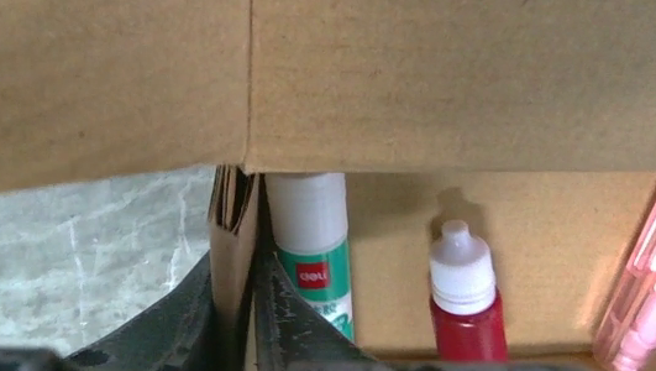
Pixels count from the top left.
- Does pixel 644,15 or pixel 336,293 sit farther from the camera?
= pixel 336,293
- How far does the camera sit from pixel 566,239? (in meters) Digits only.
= 0.167
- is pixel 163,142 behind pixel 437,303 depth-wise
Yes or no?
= No
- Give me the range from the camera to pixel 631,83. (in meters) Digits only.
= 0.083
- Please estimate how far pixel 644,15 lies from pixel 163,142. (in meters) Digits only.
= 0.067
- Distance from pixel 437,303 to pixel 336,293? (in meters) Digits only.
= 0.032
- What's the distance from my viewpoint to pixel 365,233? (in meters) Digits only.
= 0.156
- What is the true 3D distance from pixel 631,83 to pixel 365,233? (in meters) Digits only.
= 0.086
